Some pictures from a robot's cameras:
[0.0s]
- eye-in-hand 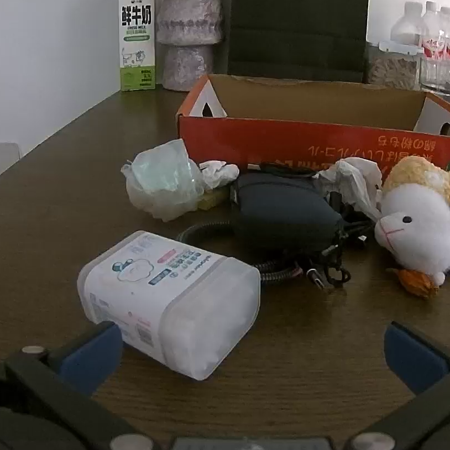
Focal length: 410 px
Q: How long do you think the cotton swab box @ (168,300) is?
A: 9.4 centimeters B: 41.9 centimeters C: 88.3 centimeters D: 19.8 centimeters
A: A
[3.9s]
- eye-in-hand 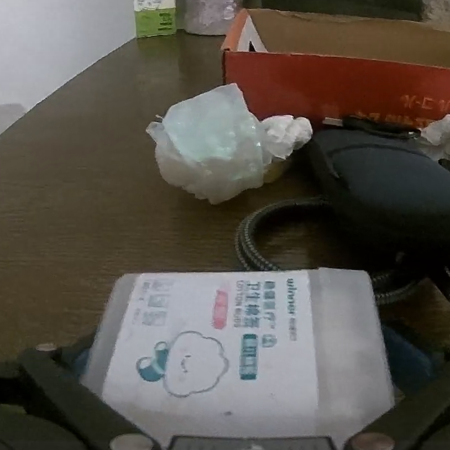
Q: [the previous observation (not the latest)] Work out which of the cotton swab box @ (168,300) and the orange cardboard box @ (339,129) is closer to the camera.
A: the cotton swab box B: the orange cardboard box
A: A
